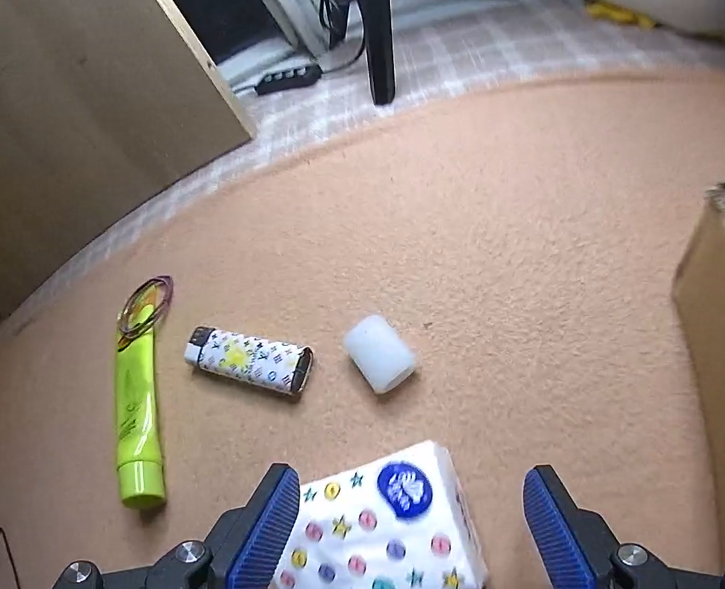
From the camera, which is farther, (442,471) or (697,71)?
(697,71)

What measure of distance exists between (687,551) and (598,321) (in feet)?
0.324

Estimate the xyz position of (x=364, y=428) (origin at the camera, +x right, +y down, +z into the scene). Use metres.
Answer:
(0.000, 0.056, 0.167)

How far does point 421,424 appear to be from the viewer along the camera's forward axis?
158 mm

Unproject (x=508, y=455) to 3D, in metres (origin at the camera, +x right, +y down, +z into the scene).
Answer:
(0.054, 0.059, 0.138)

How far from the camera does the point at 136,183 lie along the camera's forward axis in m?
0.343

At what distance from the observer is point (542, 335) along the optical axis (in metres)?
0.153

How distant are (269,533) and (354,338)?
0.098 m

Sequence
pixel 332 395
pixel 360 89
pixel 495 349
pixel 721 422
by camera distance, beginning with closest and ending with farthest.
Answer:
1. pixel 721 422
2. pixel 495 349
3. pixel 332 395
4. pixel 360 89

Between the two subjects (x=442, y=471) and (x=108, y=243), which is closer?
(x=442, y=471)

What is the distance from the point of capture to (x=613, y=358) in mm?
137

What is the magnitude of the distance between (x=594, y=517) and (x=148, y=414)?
22.6 centimetres

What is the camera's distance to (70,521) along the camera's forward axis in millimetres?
231

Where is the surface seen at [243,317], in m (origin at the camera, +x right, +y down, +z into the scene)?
(-0.067, 0.011, 0.226)

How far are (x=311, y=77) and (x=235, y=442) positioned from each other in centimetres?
29.2

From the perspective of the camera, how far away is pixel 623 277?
0.149m

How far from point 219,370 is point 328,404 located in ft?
0.216

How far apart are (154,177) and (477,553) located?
1.247 ft

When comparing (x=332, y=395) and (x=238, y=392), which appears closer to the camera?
(x=332, y=395)

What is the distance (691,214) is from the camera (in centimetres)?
14.6

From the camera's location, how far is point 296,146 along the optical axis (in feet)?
0.939

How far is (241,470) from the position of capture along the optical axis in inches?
7.22

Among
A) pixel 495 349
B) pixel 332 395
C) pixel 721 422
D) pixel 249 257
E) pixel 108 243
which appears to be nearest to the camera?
pixel 721 422
